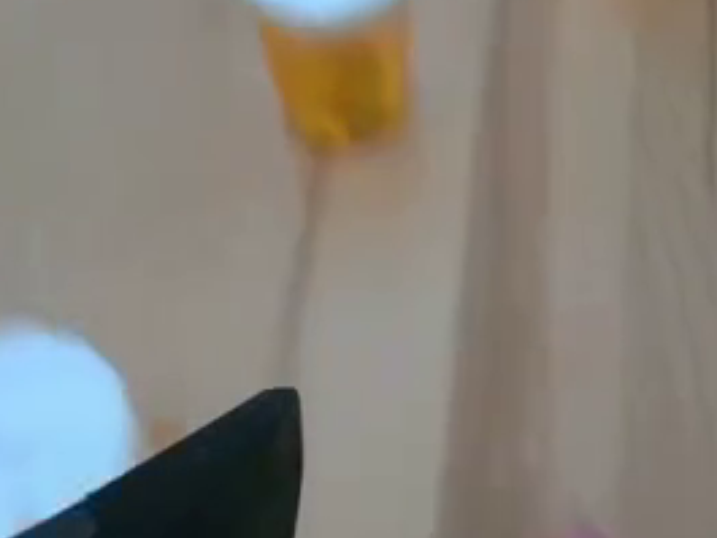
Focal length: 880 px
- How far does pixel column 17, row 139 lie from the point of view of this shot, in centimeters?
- 26.9 cm.
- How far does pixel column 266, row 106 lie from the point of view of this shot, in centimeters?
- 26.9 cm.
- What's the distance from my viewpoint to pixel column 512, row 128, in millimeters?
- 261 mm.
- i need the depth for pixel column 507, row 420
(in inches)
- 9.0 in.
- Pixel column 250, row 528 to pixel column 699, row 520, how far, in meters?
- 0.165 m.
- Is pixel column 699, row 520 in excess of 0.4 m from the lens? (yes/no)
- No.
